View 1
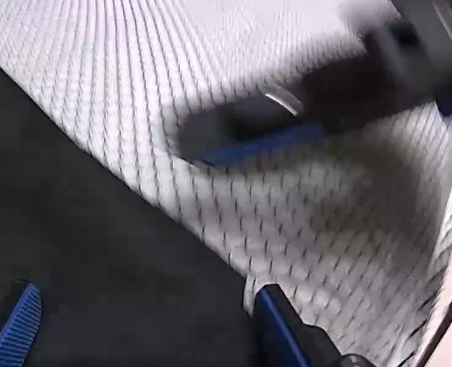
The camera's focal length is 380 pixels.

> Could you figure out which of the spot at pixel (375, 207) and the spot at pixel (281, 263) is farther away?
The more distant is the spot at pixel (375, 207).
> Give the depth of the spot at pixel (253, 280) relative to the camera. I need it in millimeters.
Its depth is about 156 mm.
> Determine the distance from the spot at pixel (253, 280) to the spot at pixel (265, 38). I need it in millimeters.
Somewhere around 256 mm.
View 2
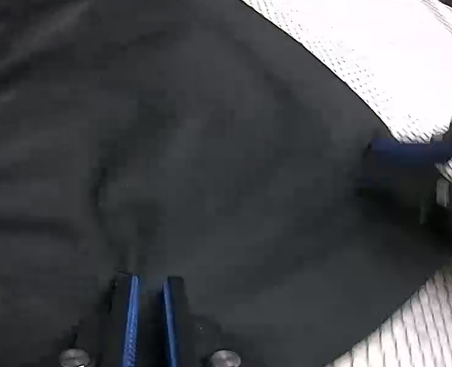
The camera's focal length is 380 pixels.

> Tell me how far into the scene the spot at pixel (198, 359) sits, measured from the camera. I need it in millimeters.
Roughly 77 mm from the viewpoint.
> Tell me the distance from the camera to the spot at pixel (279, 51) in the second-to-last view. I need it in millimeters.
Somewhere near 325 mm.
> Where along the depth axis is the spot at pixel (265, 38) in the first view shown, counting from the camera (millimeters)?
Close to 339 mm.
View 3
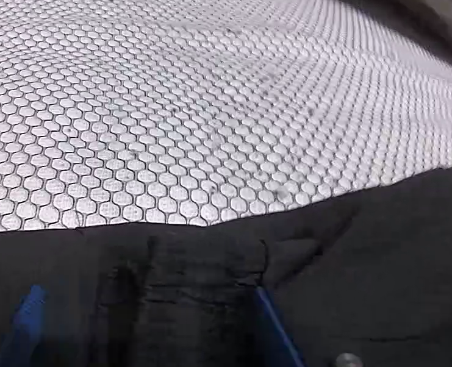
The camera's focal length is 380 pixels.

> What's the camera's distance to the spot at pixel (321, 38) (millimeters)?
It's roughly 377 mm from the lens.
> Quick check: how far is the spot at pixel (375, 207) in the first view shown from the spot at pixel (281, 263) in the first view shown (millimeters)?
I'd say 71 mm.
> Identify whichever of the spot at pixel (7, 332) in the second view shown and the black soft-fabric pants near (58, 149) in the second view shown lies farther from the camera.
The black soft-fabric pants near (58, 149) in the second view shown is further.
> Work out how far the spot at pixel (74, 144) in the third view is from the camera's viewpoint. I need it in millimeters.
About 193 mm.
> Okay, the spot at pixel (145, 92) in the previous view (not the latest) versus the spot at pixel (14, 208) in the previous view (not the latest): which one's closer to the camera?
That's the spot at pixel (14, 208) in the previous view (not the latest).
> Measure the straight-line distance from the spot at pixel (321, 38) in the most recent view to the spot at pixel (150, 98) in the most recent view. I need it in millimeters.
Somewhere around 231 mm.
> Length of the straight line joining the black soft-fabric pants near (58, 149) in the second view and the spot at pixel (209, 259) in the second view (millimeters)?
Straight line: 69 mm.
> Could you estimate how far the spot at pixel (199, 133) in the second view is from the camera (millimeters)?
Approximately 162 mm.
